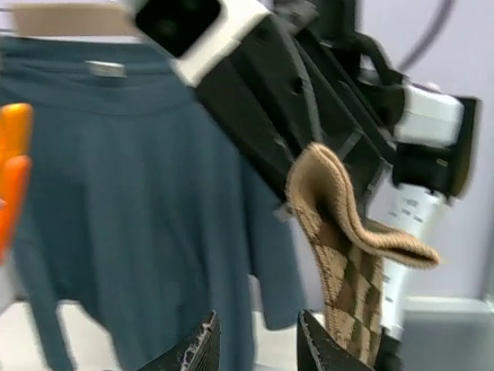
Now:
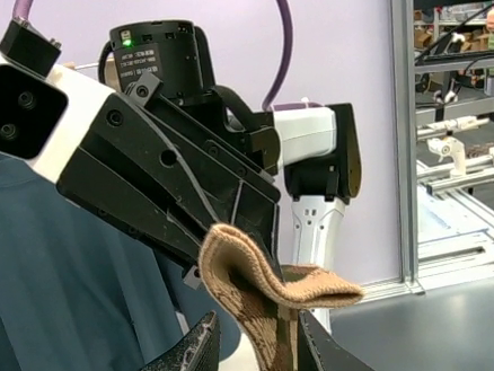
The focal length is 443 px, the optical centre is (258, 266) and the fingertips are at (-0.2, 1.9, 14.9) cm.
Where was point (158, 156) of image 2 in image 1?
[288, 81]
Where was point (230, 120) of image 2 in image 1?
[366, 72]
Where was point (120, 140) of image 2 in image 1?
[259, 57]
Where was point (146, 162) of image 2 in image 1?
[275, 84]
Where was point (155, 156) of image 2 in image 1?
[285, 80]
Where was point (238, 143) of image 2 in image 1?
[368, 95]
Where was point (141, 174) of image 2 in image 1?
[268, 94]
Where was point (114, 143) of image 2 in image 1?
[253, 59]
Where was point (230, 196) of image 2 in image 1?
[344, 141]
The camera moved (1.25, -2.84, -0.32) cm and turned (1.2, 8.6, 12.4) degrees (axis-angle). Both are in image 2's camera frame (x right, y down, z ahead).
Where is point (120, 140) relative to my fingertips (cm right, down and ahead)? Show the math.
Match in image 1: (259, 57)
Lens distortion: small
With the camera's turn undone = (259, 57) rotated by (-1.2, -8.6, -12.4) degrees = (148, 76)
Shift in y = 76 − 140 = -64 px
Pixels from centre = 76 − 266 = -190 px
Depth = (focal length × move down − pixels from centre × move ahead) ÷ shift = (443 × (-2.84) − (-190) × (-0.32)) ÷ (-64) = (-1258.12 − 60.8) ÷ (-64) = -1318.92 ÷ (-64) = 20.6 cm
Right of the camera = (x − centre x) × depth ÷ focal length = (120 − 258) × 20.6 ÷ 443 = -6.4 cm
Down from the camera = (y − centre y) × depth ÷ focal length = (140 − 266) × 20.6 ÷ 443 = -5.9 cm
Offset = (right, down, depth) − fingertips = (-6.4, -5.9, 20.6) − (-0.2, 1.9, 14.9) = (-6.2, -7.8, 5.7) cm
Is that point where the fingertips would close? no
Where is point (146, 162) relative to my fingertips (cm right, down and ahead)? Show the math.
Match in image 1: (275, 84)
Lens distortion: small
With the camera's turn undone = (275, 84) rotated by (-1.2, -8.6, -12.4) degrees = (170, 100)
Shift in y = 100 − 162 = -62 px
Pixels from centre = 100 − 266 = -166 px
Depth = (focal length × move down − pixels from centre × move ahead) ÷ shift = (443 × (-2.84) − (-166) × (-0.32)) ÷ (-62) = (-1258.12 − 53.12) ÷ (-62) = -1311.24 ÷ (-62) = 21.1 cm
Right of the camera = (x − centre x) × depth ÷ focal length = (146 − 258) × 21.1 ÷ 443 = -5.3 cm
Down from the camera = (y − centre y) × depth ÷ focal length = (162 − 266) × 21.1 ÷ 443 = -5.0 cm
Offset = (right, down, depth) − fingertips = (-5.3, -5.0, 21.1) − (-0.2, 1.9, 14.9) = (-5.1, -6.9, 6.2) cm
Is that point where the fingertips would close? no
